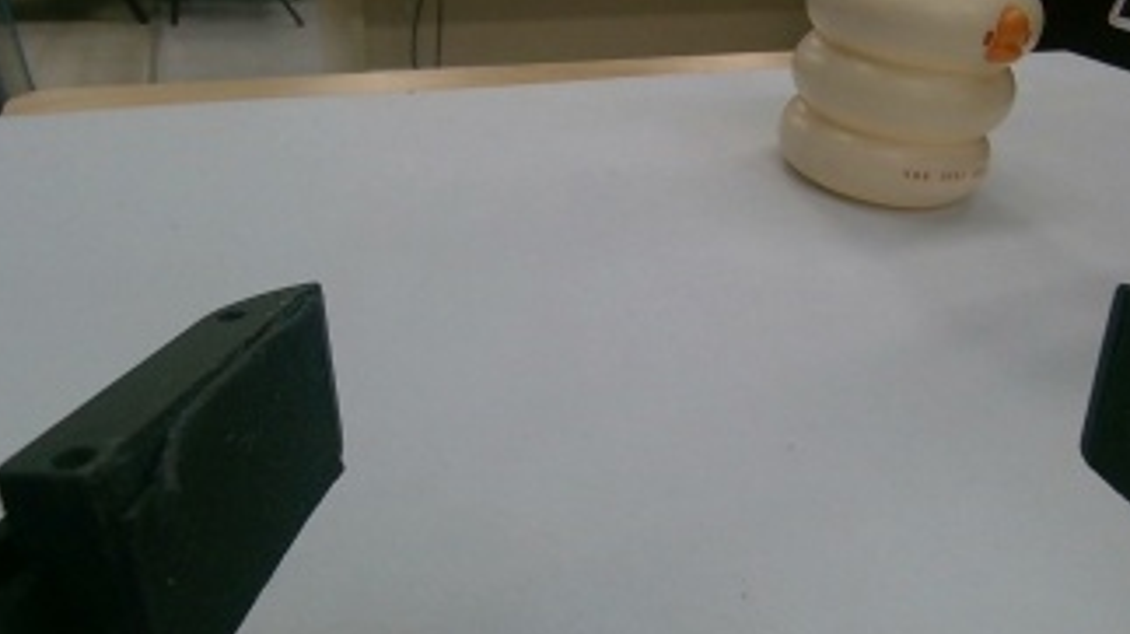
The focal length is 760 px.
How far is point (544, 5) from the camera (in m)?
1.60
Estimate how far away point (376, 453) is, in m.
0.20
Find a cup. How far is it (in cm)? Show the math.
Location: (911, 75)
Edge pixels: (796, 58), (1012, 104)
Apparent size = √((1012 - 796)² + (104 - 58)²) = 221 px
Real size ≈ 9.7 cm
Distance from the camera = focal length · real size / apparent size = 760 · 9.7 / 221 = 33.4 cm
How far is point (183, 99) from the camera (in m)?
0.43
